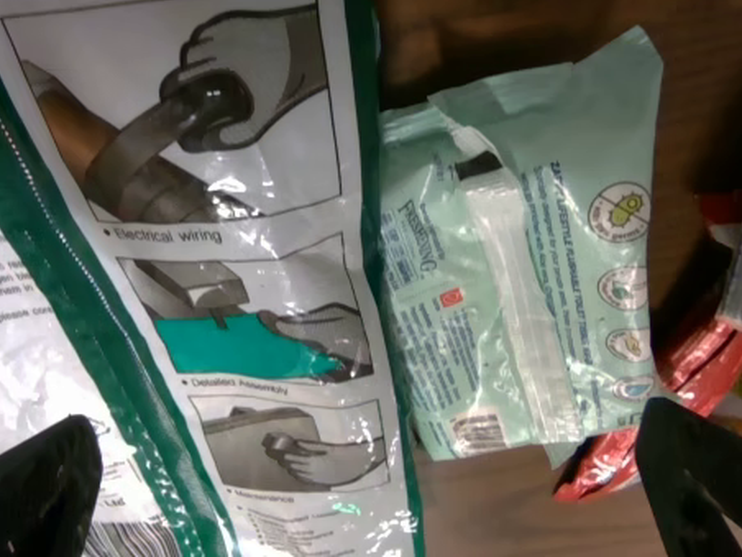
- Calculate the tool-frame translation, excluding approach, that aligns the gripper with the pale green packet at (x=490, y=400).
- Right: 38 mm / down: 29 mm
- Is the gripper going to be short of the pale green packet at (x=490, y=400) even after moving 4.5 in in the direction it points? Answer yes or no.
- No
